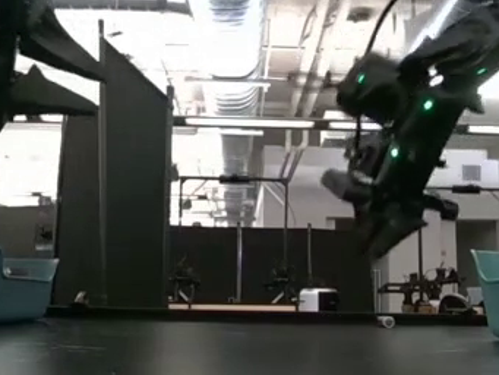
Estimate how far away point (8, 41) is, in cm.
39.9
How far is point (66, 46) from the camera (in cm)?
40.0
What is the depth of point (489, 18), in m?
0.47
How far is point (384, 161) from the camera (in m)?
0.54
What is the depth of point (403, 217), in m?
0.58
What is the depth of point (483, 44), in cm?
47.5
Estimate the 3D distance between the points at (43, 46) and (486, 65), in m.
0.42
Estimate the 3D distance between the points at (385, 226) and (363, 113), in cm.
14.1
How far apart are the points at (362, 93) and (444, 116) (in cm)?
9.3
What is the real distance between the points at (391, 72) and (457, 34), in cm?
7.5
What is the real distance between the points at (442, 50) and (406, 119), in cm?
7.4
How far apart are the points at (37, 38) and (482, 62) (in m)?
0.41
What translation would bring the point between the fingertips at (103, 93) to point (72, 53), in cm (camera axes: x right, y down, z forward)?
-1.4, -2.0, -4.0
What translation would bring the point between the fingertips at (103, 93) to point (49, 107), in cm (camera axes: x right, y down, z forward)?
-4.7, 1.5, -0.6
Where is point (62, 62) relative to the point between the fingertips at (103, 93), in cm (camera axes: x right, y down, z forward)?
-2.0, -1.0, -4.7
